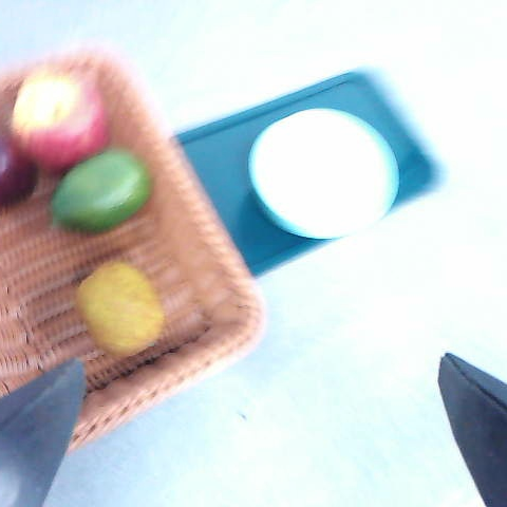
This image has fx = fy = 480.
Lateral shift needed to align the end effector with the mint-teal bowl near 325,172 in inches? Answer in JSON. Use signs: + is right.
{"right_in": 2.2}
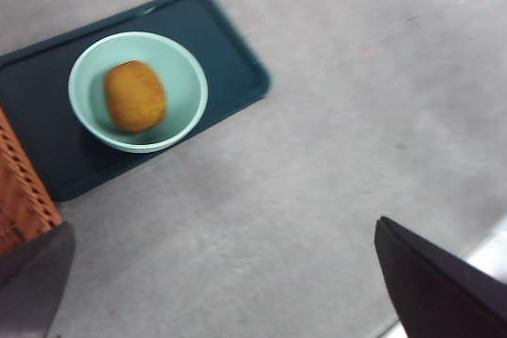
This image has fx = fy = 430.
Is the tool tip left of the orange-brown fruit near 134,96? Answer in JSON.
{"estimate": false}
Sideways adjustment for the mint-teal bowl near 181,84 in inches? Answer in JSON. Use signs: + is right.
{"right_in": -1.8}
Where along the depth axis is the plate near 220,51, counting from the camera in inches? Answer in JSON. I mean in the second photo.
{"estimate_in": 19.6}
